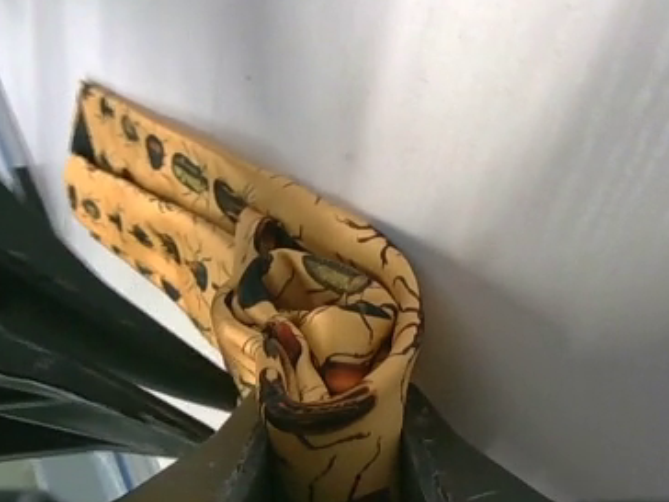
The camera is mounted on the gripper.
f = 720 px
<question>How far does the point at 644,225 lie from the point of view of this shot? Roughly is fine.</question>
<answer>4 in</answer>
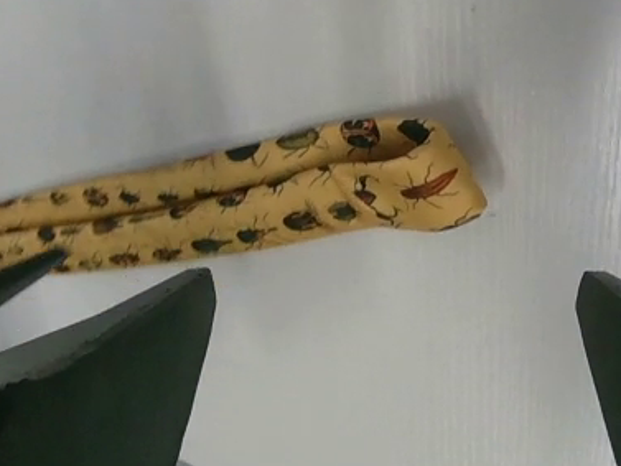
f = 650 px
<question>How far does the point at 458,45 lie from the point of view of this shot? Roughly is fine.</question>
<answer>9 in</answer>
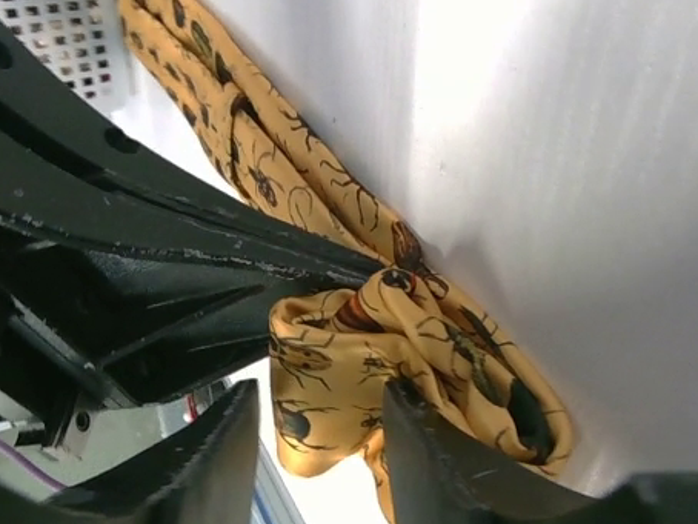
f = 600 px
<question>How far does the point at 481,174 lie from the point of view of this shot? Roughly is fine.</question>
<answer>6 in</answer>
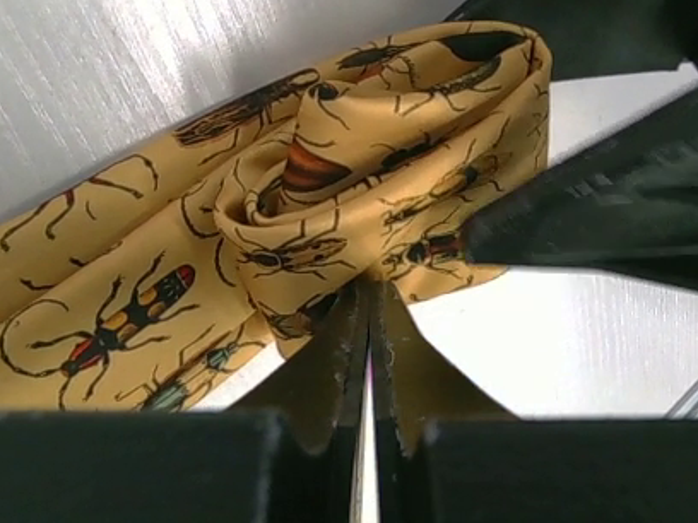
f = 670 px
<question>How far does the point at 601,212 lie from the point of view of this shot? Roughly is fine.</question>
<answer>5 in</answer>
